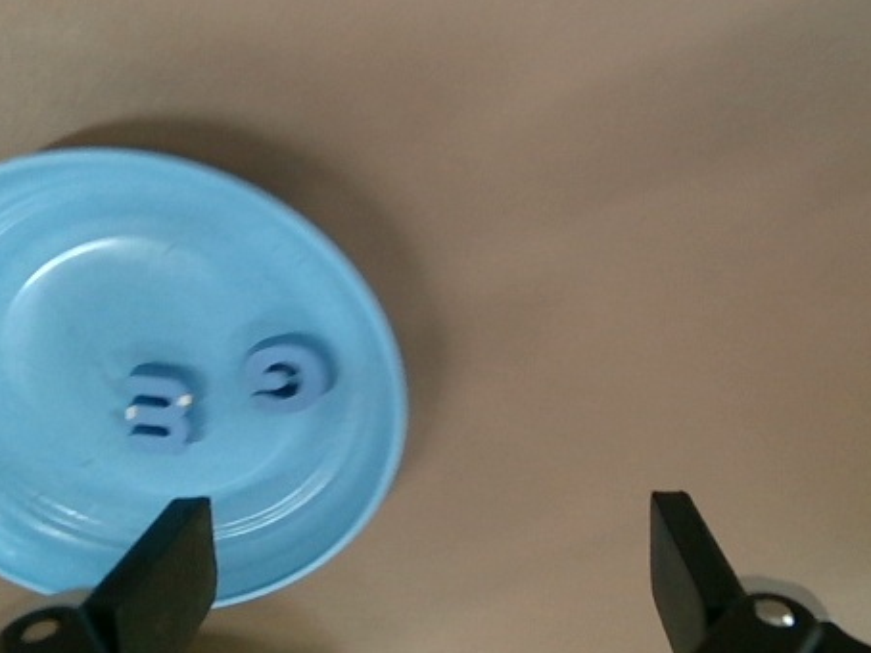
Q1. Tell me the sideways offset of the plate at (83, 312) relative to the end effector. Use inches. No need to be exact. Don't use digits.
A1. Left five inches.

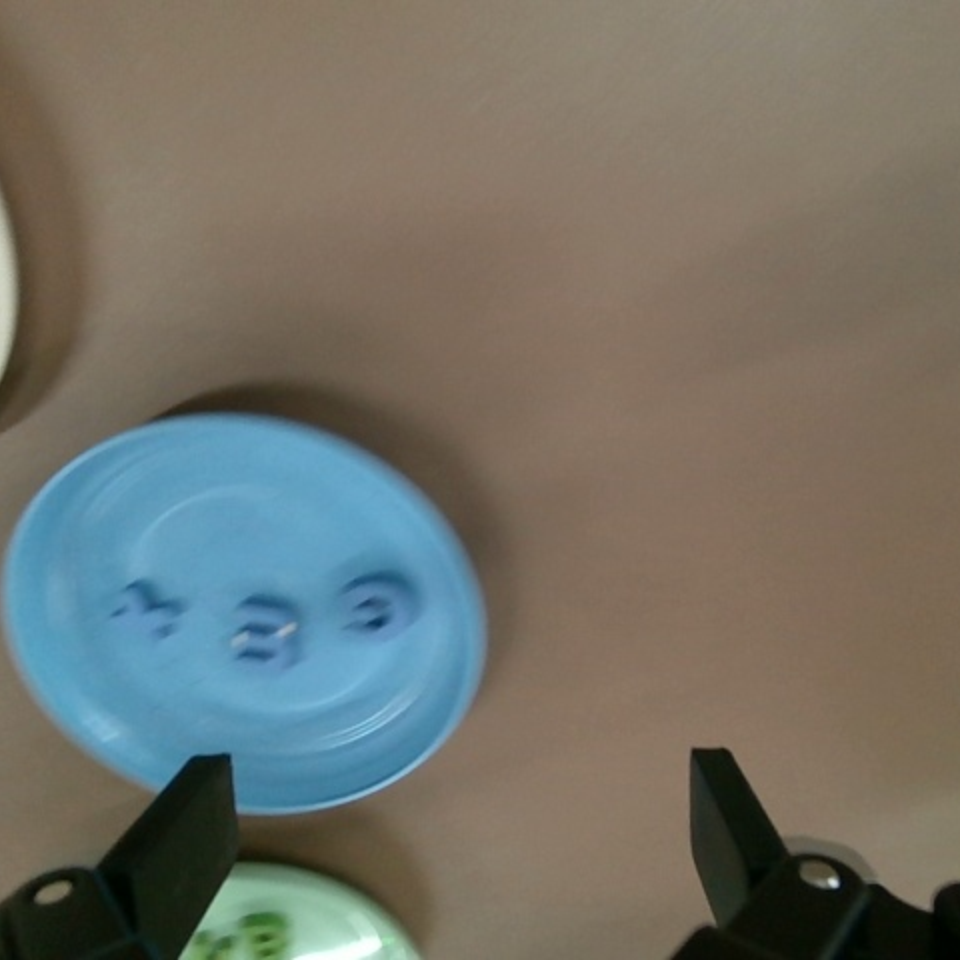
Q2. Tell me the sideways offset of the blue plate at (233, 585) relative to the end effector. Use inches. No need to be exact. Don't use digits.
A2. Left four inches.

